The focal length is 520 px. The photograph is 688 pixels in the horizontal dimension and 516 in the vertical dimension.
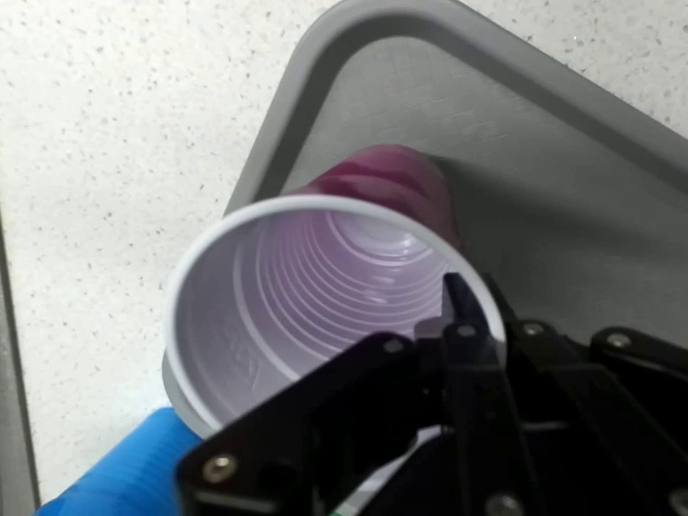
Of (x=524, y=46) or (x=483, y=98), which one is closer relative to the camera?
(x=524, y=46)

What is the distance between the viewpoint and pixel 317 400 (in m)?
0.102

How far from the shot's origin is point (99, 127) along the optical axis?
11.76 inches

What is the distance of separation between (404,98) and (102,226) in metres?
0.199

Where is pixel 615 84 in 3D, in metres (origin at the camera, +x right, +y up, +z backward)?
(0.124, 0.079, -0.231)

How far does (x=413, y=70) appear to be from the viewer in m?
0.247

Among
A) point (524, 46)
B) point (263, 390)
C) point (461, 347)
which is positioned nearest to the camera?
point (461, 347)

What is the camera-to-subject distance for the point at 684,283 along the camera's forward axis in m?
0.259

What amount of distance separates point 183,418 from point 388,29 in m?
0.271

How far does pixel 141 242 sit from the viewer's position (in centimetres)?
32.5

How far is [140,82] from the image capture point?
11.12 inches

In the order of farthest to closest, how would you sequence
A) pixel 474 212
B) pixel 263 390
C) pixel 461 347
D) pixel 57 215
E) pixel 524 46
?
pixel 57 215 → pixel 474 212 → pixel 524 46 → pixel 263 390 → pixel 461 347

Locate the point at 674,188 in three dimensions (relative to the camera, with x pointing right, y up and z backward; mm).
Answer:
(158, 33, -241)

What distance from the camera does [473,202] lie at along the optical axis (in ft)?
0.873

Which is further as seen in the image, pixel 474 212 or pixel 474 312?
pixel 474 212

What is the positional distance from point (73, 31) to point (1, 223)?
137mm

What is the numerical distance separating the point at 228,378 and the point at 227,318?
19 mm

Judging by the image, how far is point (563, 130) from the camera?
242 mm

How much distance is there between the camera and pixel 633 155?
0.774 ft

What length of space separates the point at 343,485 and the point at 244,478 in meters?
0.034

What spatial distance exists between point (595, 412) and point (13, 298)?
38.5 cm

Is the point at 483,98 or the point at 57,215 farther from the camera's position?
the point at 57,215

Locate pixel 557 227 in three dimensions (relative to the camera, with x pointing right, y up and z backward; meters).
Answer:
(0.109, 0.016, -0.262)
